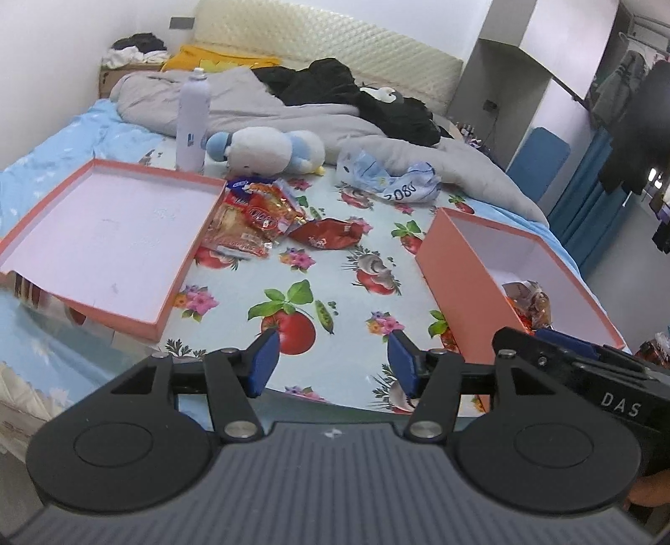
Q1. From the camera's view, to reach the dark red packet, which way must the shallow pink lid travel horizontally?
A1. right

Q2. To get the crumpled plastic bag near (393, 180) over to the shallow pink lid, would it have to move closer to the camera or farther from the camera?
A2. closer

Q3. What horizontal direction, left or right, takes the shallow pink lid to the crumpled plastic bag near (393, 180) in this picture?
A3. right

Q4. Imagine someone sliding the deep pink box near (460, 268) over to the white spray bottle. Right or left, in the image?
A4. left

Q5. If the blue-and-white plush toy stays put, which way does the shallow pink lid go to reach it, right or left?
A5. right

